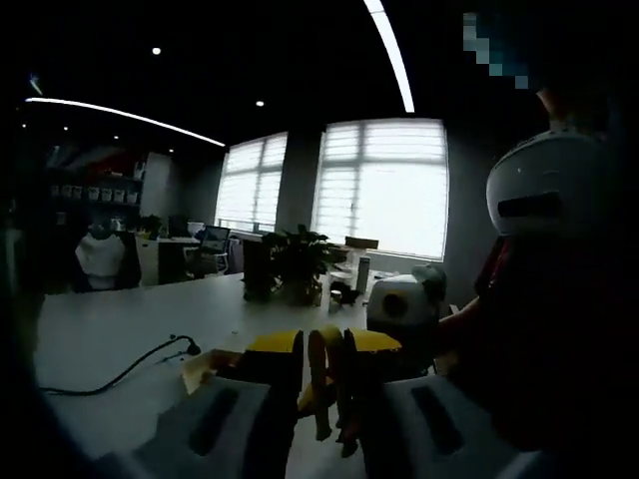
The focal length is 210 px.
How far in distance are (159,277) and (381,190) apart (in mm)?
3066

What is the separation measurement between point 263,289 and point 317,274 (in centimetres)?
30.3

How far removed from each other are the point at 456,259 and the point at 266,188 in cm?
291.4

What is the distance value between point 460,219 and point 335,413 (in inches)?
90.82

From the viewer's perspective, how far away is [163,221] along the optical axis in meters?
3.66

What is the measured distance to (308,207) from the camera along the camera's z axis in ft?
9.21

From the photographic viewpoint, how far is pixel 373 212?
98.02 inches

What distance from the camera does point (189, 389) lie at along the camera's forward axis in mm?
256

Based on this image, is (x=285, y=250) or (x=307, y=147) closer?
(x=285, y=250)

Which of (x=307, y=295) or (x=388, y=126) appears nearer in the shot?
(x=307, y=295)

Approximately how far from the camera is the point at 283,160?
3.04 meters

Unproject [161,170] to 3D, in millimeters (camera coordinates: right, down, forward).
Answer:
(-3700, -1505, 3475)

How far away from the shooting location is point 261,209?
3278mm

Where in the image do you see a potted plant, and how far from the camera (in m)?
(300, 264), 0.962 m

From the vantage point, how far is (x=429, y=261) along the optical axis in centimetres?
216.8

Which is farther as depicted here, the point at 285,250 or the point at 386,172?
the point at 386,172

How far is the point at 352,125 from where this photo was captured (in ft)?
8.55

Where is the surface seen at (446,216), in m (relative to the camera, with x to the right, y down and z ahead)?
(1.355, -0.235, 2.067)
